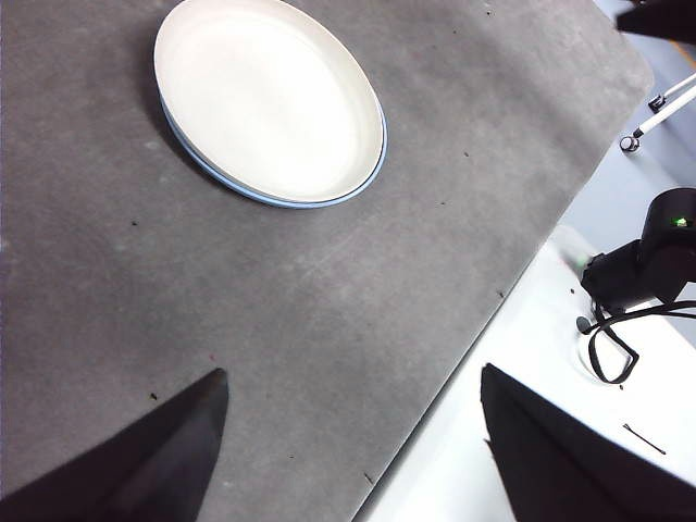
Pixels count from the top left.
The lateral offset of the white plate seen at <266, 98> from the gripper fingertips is 8.1cm to the left.
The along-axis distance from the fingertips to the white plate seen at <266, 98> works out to 36.3cm.
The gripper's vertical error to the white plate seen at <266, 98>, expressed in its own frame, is 5.3cm up.
